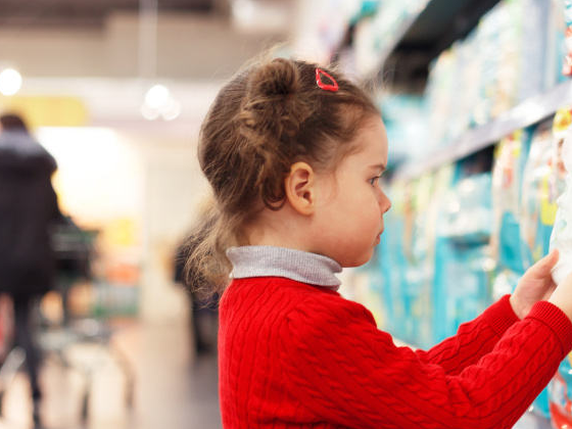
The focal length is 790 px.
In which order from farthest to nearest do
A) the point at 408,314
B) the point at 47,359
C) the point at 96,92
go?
the point at 96,92, the point at 47,359, the point at 408,314

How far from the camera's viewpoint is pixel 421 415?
0.84m

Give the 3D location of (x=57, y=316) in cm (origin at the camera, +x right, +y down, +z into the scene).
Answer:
(-253, 114, 913)

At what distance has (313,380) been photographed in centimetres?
88

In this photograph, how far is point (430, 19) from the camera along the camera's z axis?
7.37 ft

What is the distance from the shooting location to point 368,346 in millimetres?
872

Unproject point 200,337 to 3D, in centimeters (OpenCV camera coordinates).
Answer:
(-75, 109, 709)

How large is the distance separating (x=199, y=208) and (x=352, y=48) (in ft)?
8.31

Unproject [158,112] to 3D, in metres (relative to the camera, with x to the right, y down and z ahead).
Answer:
(-1.48, -1.19, 9.52)

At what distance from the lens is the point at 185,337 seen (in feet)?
29.4

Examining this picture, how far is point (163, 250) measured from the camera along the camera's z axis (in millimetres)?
11369

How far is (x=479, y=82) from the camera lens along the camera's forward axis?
5.35ft

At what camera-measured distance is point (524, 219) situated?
4.13 ft

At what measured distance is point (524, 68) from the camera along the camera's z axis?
1392 mm

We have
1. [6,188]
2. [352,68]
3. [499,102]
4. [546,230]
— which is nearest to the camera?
[546,230]

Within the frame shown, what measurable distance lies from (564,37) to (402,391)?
2.23ft

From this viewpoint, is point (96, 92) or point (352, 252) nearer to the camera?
point (352, 252)

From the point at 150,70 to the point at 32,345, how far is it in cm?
672

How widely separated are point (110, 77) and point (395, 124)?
8.68m

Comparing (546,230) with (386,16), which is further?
(386,16)

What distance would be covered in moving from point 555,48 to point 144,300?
1067 centimetres

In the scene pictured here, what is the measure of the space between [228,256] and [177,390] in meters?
4.19

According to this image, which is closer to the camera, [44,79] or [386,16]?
[386,16]
